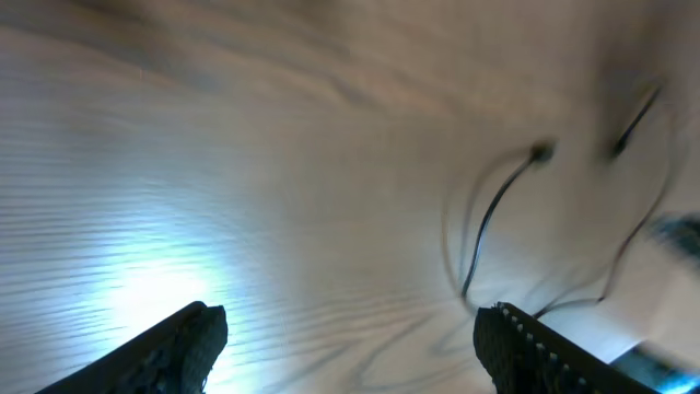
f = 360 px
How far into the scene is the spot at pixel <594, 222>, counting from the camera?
Approx. 466 millimetres.
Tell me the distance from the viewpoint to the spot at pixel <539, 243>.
Approx. 400 millimetres.
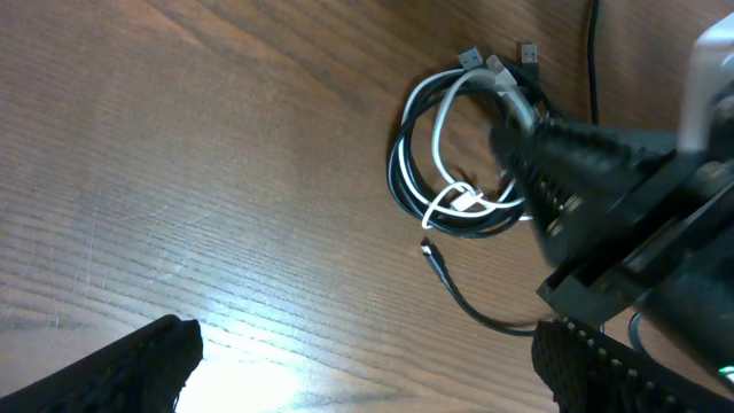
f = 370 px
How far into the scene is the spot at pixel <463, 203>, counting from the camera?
Approx. 260 millimetres.
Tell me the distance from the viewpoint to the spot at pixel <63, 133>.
Approx. 210 millimetres.
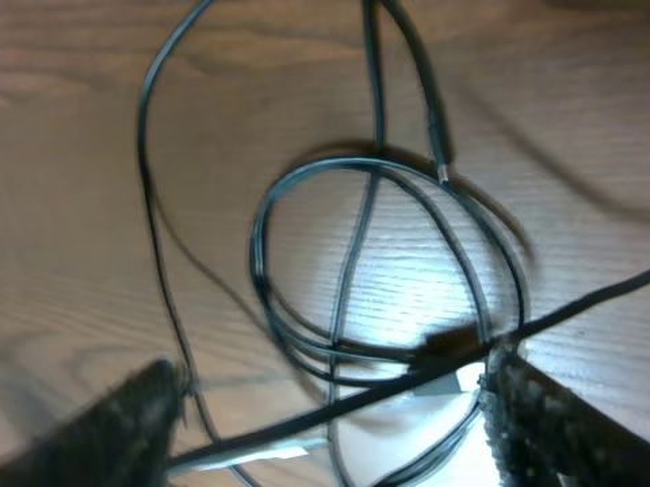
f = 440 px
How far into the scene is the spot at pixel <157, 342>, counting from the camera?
Approx. 313 millimetres.
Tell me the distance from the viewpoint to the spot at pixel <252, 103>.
Approx. 233 millimetres.
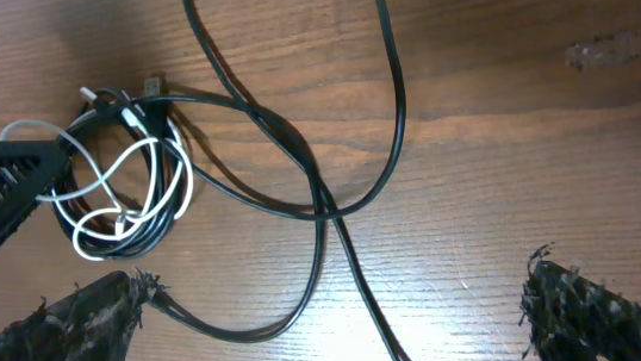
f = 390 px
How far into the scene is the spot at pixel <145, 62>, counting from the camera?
Approx. 292 millimetres.
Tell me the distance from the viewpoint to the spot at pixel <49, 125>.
Approx. 320 millimetres.
